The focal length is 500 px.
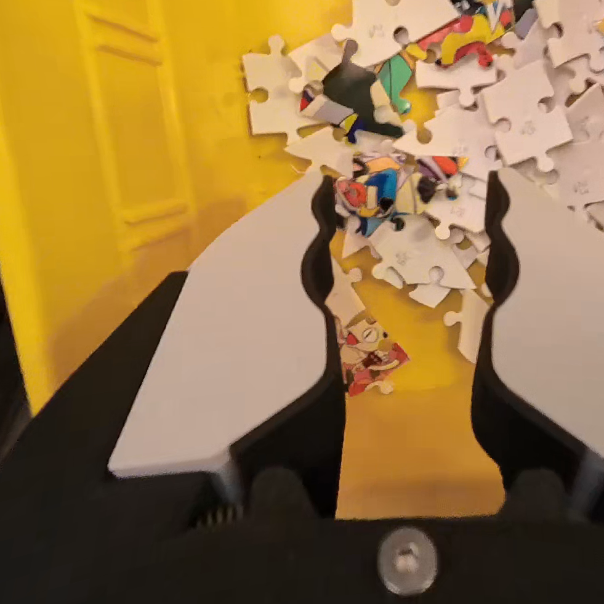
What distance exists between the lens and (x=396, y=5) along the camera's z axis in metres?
0.151

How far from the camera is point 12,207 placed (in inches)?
4.06

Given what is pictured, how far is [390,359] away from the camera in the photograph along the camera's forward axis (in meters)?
0.196

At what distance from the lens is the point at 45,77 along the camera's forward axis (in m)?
0.106

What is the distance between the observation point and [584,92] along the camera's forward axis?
143mm

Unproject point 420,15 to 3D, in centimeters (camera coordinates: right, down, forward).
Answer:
(4.0, -9.8, 15.0)

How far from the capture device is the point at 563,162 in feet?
0.502

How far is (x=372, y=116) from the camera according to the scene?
16.5 centimetres

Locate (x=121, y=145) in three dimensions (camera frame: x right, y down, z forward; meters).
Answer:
(-0.041, -0.039, 0.126)

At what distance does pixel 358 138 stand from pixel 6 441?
0.676 feet

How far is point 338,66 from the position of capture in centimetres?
16.3

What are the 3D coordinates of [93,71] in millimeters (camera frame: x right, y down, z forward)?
(-45, -53, 116)

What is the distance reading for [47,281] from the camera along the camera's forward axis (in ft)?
0.362

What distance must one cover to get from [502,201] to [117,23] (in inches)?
3.95
